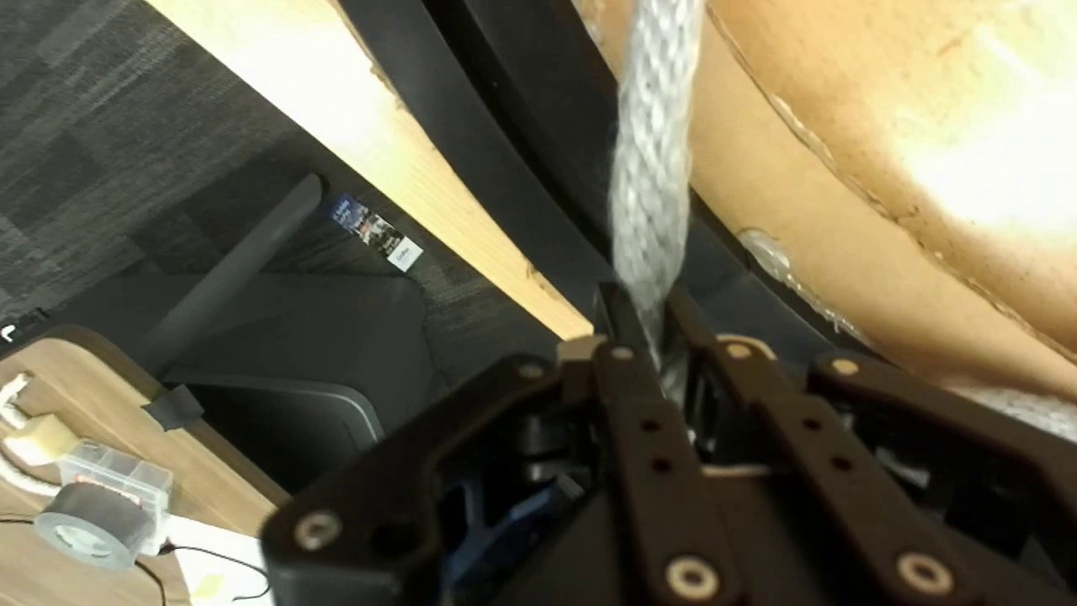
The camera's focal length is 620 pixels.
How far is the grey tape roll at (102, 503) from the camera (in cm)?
78.9
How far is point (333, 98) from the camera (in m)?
0.291
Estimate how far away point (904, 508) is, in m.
0.076
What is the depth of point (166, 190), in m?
1.318
